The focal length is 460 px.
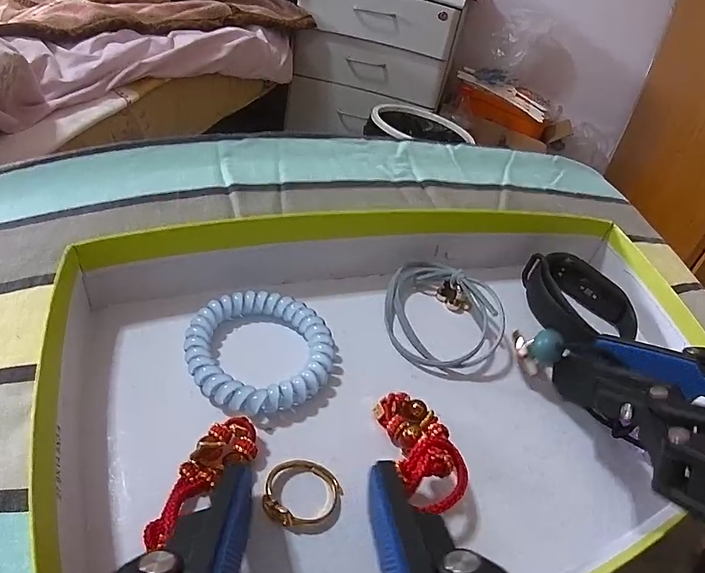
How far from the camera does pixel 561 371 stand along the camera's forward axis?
16.5cm

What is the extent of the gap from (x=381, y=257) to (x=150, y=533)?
143 millimetres

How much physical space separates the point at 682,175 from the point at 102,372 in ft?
3.826

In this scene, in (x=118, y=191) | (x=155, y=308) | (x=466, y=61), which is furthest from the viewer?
(x=466, y=61)

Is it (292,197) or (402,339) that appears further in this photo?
(292,197)

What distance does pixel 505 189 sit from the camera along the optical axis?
30.3cm

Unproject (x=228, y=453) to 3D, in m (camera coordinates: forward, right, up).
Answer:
(0.125, -0.036, -0.049)

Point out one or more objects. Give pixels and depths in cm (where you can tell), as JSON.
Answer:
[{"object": "green-rimmed tray", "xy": [58, 402], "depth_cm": 11.2}, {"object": "gold ring", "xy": [301, 495]}]

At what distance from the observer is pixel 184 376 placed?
15.0 centimetres

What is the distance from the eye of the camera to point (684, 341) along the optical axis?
19.7 cm

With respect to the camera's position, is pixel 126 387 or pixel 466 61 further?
pixel 466 61

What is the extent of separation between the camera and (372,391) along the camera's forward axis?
0.160 metres

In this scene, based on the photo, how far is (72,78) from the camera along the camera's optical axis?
57.0 centimetres

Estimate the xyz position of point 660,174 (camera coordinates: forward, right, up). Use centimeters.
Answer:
(98.0, 80.2, 32.2)

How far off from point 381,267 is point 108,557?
0.156 meters

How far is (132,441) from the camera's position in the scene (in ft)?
0.420

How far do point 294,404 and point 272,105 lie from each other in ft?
4.021

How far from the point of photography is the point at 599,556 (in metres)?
0.125
